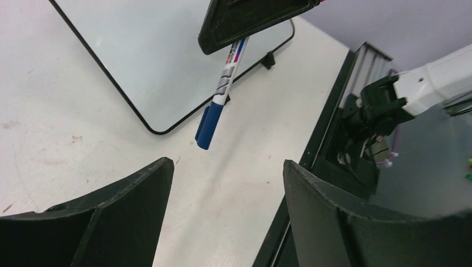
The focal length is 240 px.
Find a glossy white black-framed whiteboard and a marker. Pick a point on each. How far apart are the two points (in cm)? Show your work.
Glossy white black-framed whiteboard: pixel (136, 34), depth ~ 37.5 cm
Marker: pixel (212, 113), depth ~ 19.7 cm
Gap in the image plane ~ 19.6 cm
Depth gap = 37.5 - 19.7 = 17.8 cm
Total distance = sqrt(gap in the image plane**2 + depth gap**2) = sqrt(19.6**2 + 17.8**2) = 26.5 cm
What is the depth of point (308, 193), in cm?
9.6
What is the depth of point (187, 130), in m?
0.442
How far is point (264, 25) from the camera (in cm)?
16.7
